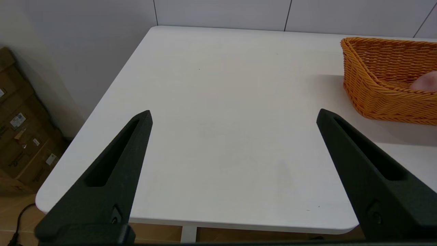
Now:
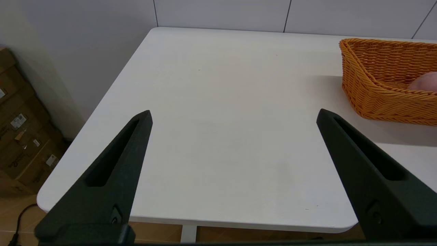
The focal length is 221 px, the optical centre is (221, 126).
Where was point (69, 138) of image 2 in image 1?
[69, 137]
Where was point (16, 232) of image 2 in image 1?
[16, 231]
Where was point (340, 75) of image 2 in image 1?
[342, 74]
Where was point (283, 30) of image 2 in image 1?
[284, 29]
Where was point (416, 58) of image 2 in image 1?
[418, 57]
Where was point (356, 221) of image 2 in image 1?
[357, 222]
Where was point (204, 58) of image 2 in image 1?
[204, 57]
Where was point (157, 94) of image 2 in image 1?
[157, 93]
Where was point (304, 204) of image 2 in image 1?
[305, 205]
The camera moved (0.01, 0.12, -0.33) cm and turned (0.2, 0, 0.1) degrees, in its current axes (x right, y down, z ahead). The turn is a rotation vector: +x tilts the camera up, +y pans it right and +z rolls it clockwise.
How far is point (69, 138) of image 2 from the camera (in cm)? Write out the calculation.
In image 1: (69, 137)
Lens distortion: small
With the camera's turn undone = (69, 137) rotated by (-0.2, 0, -0.1) degrees = (69, 138)
Disparity in x = 69 - 69 = 0 px, too small to triangulate
Depth: about 116.6 cm
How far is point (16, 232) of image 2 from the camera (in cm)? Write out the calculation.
In image 1: (16, 231)
Lens distortion: small
With the camera's turn undone = (16, 231) rotated by (-0.2, 0, -0.1) degrees = (16, 232)
Disparity in x = 16 - 16 = 0 px, too small to triangulate
Depth: about 95.3 cm
